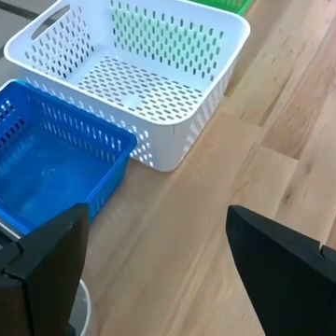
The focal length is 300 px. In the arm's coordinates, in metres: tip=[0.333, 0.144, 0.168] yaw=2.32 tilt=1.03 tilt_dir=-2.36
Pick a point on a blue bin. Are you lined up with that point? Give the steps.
Blue bin: at (32, 163)
Going straight down, the gripper lands at: (158, 321)
Error right in the picture: about -0.121 m
Error up in the picture: about 0.147 m
Picture right, in the arm's axes = (cos(yaw), sin(yaw)) = (cos(2.32), sin(2.32)) = (-0.681, 0.732)
Picture up, in the arm's axes = (-sin(yaw), cos(yaw)) = (-0.732, -0.681)
Move = error right * picture right + error up * picture up = -0.121 * (-0.681, 0.732) + 0.147 * (-0.732, -0.681) = (-0.025, -0.189) m
Target = tip + move = (0.333, 0.144) + (-0.025, -0.189) = (0.308, -0.045) m
Distance to move = sqrt((-0.025)^2 + (-0.189)^2) = 0.191 m
Lined up (within 0.02 m)? 0.191 >= 0.02, so no
